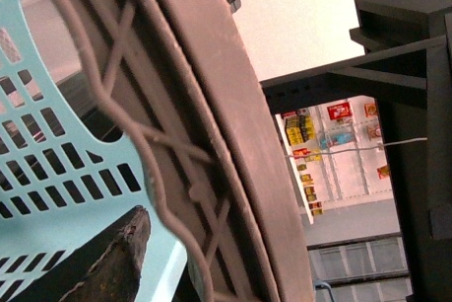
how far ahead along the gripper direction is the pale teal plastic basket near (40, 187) ~0.154 meters
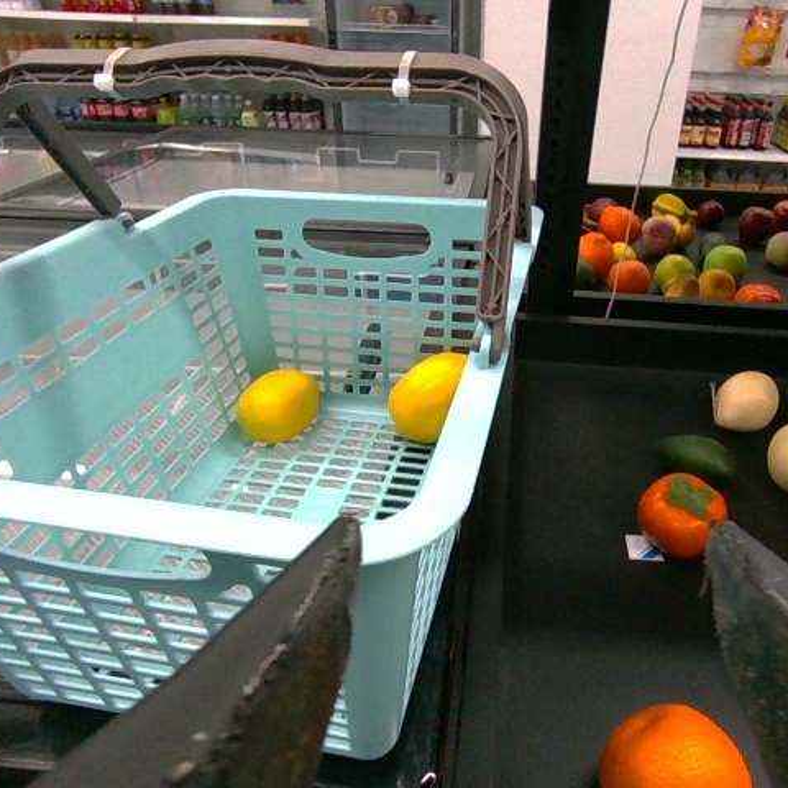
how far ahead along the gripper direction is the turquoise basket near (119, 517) ~0.079 meters
